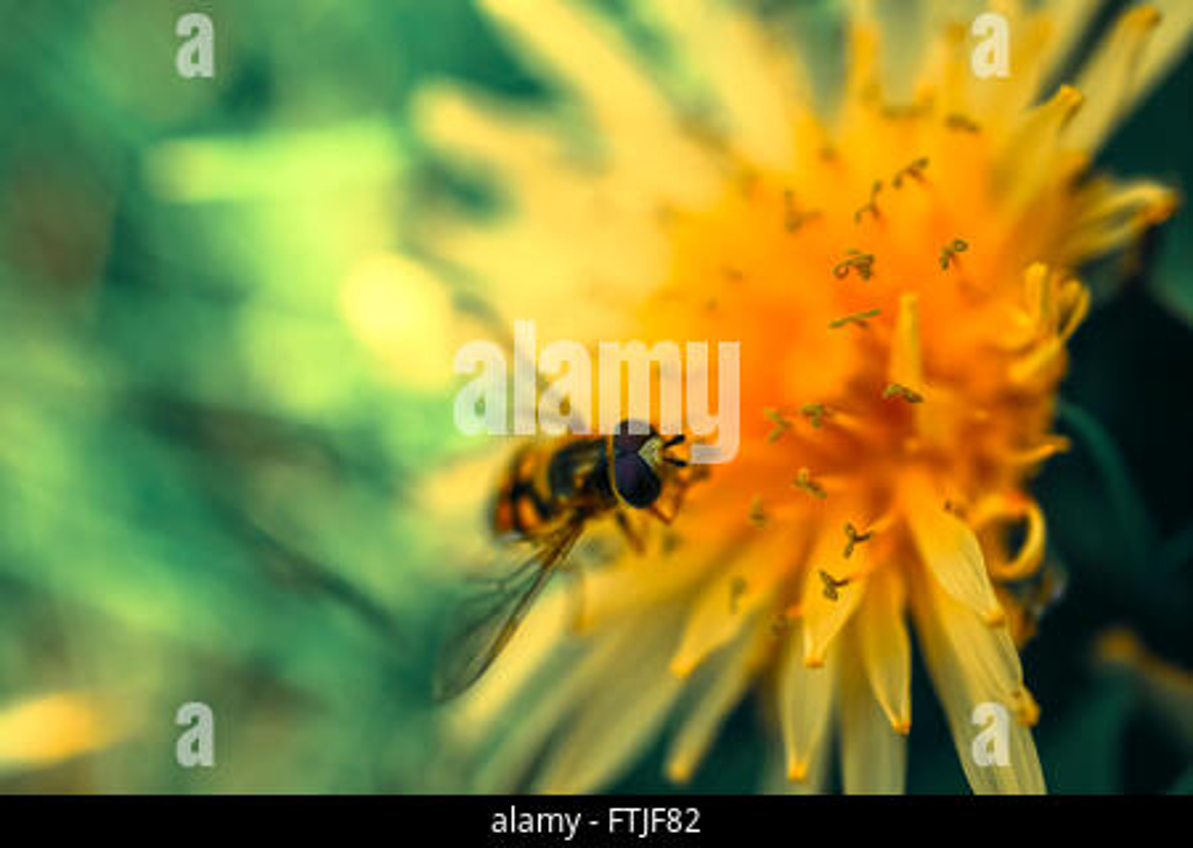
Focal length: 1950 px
[request] Can you tell how far the surface at column 616, row 457 is from the camera?
Options: 100 millimetres | 62 millimetres
[reply] 62 millimetres
[request] i need the depth for the hover fly
Options: 65 millimetres | 112 millimetres | 194 millimetres
[reply] 65 millimetres
[request] I want to know how far the surface at column 62, row 242 is from the camera.
Options: 51 millimetres | 84 millimetres
[reply] 84 millimetres
[request] How far does the camera sit from the surface at column 595, row 64?
Options: 123 millimetres | 71 millimetres
[reply] 71 millimetres
[request] Estimate how far from the lens the surface at column 330, row 504 is.
Options: 83 millimetres | 51 millimetres
[reply] 83 millimetres
[request] how far apart the surface at column 62, row 242 and the hover fly located at column 555, row 528
Options: 18 millimetres | 56 millimetres | 98 millimetres | 32 millimetres
[reply] 32 millimetres
[request] Find the real distance, not the image one, between the surface at column 330, row 504 and the surface at column 595, row 64. Give it in mm.
[reply] 23 millimetres
